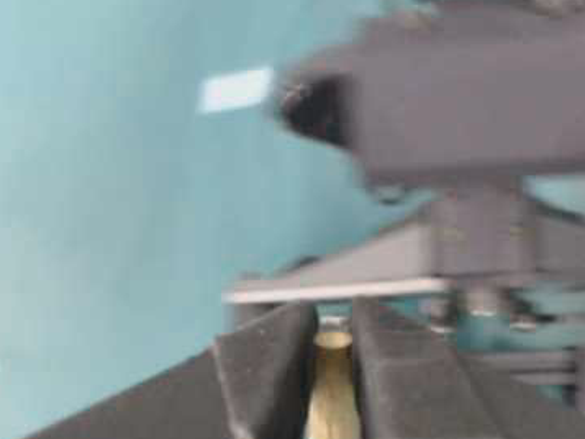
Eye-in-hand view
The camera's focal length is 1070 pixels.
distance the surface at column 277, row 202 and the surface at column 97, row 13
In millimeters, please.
139
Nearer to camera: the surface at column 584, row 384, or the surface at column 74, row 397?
surface at column 584, row 384
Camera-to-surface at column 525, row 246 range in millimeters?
298
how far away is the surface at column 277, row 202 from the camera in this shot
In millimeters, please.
415
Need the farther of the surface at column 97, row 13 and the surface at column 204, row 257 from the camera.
surface at column 97, row 13
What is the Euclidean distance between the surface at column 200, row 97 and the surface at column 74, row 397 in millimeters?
140
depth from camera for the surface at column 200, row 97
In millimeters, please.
452
